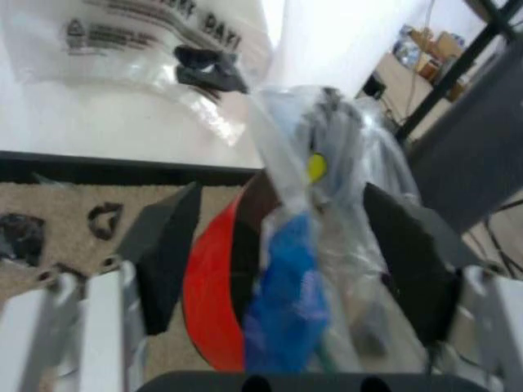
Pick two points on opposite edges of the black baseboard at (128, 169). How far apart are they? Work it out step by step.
Physical size ≈ 4.5 cm
Opposite edges: (127, 184), (129, 160)
Apparent size = √((129 − 127)² + (184 − 160)²) = 24 px
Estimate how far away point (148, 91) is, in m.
0.432
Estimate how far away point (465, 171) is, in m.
0.616
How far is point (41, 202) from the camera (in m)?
0.438
